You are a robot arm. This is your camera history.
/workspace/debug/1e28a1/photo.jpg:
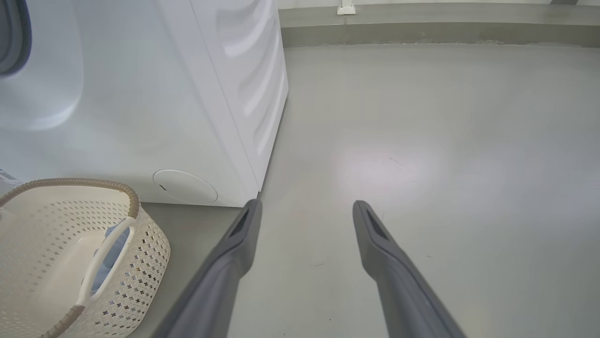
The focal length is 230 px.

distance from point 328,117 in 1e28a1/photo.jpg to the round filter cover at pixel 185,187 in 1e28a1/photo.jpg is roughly thirty-eight centimetres
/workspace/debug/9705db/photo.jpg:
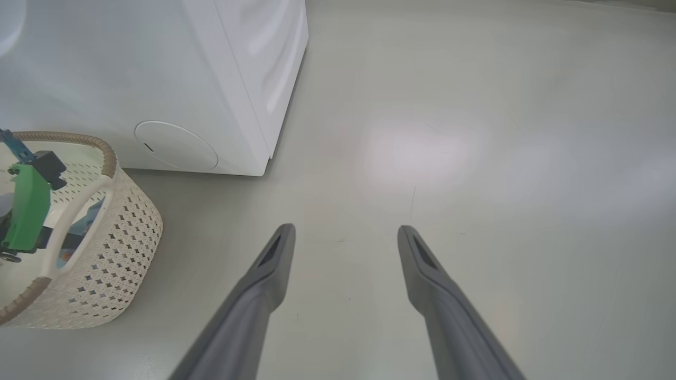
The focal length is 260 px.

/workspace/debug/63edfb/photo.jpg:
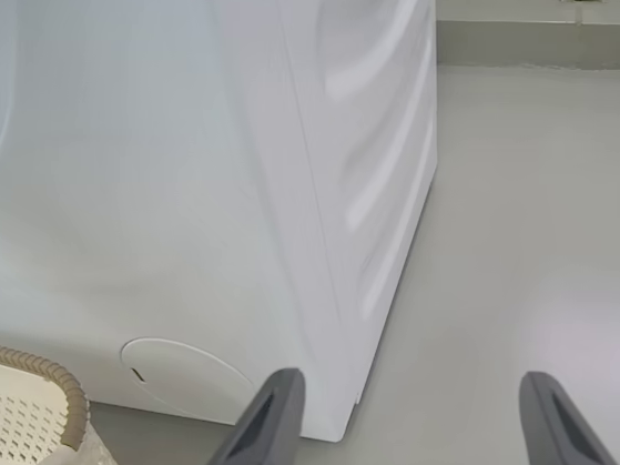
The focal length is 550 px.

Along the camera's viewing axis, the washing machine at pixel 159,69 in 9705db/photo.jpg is twenty-four centimetres out.
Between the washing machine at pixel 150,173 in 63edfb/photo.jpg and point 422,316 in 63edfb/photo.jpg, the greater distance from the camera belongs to point 422,316 in 63edfb/photo.jpg.
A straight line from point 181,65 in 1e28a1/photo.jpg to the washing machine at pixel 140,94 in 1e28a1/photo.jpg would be seven centimetres long.
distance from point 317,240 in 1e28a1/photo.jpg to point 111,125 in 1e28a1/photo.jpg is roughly thirty-four centimetres
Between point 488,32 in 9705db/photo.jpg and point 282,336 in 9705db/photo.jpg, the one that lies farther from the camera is point 488,32 in 9705db/photo.jpg.
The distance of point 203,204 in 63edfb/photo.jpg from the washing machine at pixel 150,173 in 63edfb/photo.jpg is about three centimetres.
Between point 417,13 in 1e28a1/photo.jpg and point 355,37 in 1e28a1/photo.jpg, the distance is twenty-five centimetres.
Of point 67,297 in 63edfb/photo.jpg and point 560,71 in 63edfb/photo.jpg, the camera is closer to point 67,297 in 63edfb/photo.jpg.
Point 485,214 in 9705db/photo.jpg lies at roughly thirty-seven centimetres from the camera.
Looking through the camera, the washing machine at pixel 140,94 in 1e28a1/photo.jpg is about twenty-four centimetres away.
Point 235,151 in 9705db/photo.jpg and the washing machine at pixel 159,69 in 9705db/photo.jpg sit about twelve centimetres from each other.
